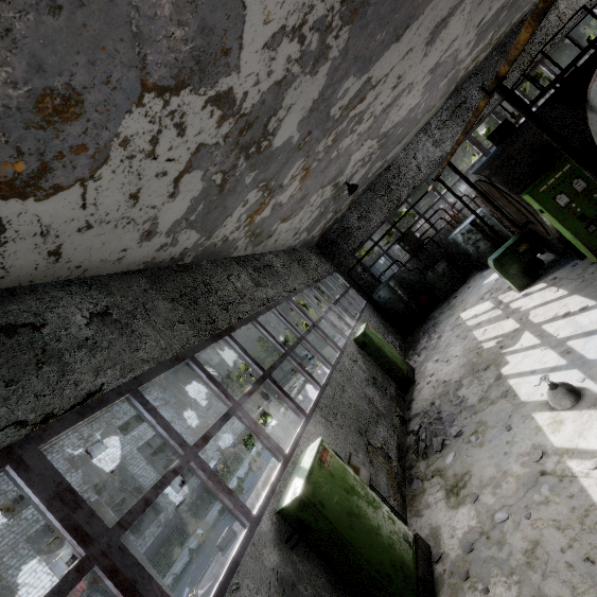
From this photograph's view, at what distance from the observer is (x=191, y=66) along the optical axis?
12.5 feet

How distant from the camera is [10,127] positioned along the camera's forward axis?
292cm

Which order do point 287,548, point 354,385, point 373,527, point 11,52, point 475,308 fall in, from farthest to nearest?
point 475,308 > point 354,385 > point 373,527 > point 287,548 > point 11,52

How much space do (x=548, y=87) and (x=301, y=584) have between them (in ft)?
40.2

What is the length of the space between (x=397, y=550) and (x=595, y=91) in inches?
259

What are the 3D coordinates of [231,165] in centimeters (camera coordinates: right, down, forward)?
(-118, -235, 604)

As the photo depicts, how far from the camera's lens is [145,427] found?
3111cm

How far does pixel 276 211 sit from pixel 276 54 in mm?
5112

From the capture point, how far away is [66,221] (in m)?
4.17

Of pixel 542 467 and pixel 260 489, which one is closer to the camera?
pixel 542 467

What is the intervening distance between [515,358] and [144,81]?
871 centimetres

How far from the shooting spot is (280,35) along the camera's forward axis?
4.47m

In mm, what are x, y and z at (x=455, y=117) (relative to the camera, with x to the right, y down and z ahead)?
(7589, -8758, 16199)

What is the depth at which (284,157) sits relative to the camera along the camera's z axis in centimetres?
740

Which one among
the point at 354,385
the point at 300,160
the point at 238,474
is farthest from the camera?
the point at 238,474

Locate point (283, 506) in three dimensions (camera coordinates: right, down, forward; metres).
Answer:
(-0.19, 2.74, 4.49)

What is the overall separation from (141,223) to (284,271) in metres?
7.05

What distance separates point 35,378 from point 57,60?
3.08 meters

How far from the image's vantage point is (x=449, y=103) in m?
16.2

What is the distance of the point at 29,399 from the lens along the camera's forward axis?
354 cm

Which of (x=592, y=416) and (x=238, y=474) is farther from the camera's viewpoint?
(x=238, y=474)

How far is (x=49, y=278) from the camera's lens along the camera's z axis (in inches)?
186
